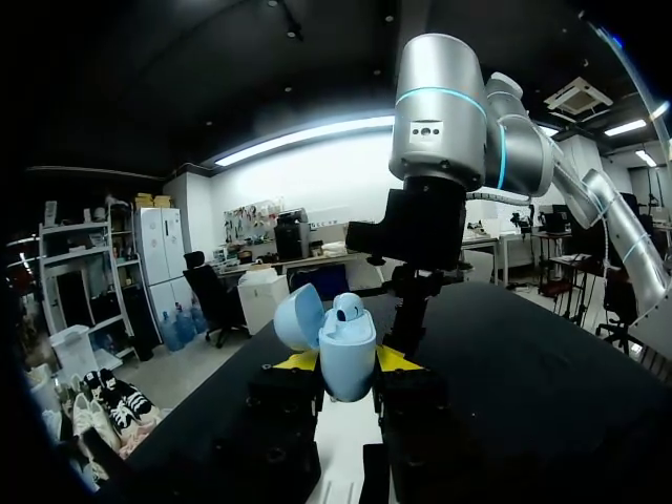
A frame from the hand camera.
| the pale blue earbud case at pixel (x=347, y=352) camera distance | 3.1 in. |
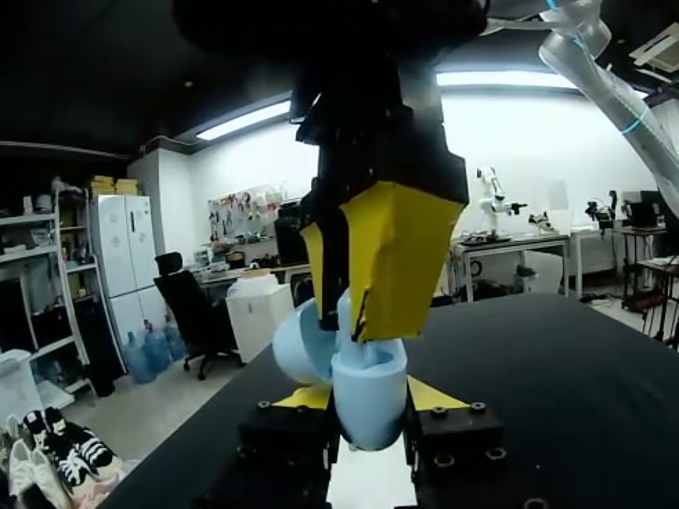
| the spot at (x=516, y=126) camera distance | 101.2 in. |
